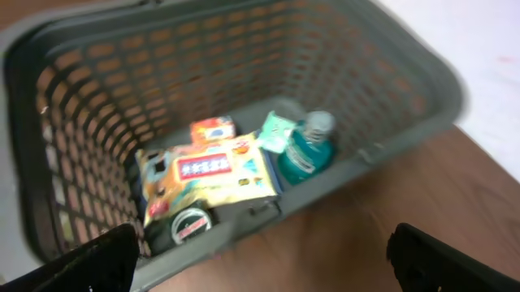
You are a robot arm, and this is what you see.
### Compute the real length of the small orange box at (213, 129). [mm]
roughly 76 mm

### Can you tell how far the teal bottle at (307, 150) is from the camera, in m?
roughly 0.365 m

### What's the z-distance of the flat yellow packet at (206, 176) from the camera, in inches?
roughly 16.5 in

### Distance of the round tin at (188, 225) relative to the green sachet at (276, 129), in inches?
roughly 8.9 in

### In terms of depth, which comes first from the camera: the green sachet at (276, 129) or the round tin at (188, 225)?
the round tin

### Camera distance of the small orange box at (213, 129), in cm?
roughly 46.2 cm

